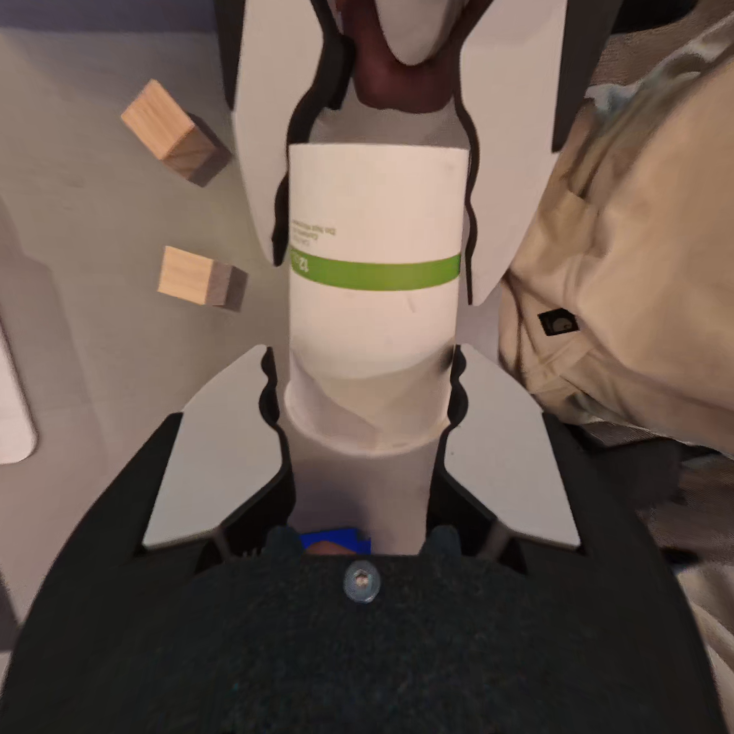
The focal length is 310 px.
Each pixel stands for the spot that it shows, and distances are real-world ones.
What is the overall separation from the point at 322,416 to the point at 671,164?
0.372 meters

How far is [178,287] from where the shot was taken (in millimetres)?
256

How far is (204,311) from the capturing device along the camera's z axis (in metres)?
0.298

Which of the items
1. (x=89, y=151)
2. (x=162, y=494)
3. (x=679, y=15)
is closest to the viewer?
(x=162, y=494)

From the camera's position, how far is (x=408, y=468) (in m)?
0.337

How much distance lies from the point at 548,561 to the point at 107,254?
38.4 centimetres

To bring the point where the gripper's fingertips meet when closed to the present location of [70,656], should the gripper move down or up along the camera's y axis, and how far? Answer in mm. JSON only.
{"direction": "down", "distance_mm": 51}

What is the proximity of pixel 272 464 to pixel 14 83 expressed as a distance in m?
0.418

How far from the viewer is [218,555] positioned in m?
0.061

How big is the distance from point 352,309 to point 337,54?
83 millimetres

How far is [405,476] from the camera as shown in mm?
339

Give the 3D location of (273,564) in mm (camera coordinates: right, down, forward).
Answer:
(-15, 33, 51)

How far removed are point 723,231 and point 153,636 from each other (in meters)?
0.421

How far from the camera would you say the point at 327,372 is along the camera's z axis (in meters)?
0.117

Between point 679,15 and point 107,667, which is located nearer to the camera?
point 107,667

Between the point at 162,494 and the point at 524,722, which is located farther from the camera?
the point at 162,494

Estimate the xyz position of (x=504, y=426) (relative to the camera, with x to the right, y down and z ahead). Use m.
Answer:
(0.037, 0.016, 0.083)

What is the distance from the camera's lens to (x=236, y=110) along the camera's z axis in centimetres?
10.9

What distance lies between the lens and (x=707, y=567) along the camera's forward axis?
263 mm

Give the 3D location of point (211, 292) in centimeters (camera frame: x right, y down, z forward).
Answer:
(-13.4, -6.4, 26.5)

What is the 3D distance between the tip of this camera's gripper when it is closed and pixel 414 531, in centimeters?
29.5

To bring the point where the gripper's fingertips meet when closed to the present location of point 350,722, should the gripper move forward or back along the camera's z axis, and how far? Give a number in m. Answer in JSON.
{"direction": "back", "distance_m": 0.107}

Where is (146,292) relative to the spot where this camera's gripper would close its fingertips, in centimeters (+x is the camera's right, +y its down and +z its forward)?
(-20.9, -6.1, 15.0)

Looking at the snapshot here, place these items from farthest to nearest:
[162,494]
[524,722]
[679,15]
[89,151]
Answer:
1. [679,15]
2. [89,151]
3. [162,494]
4. [524,722]

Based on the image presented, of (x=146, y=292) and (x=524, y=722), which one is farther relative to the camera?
(x=146, y=292)

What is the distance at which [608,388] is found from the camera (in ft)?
1.304

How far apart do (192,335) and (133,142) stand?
0.559 feet
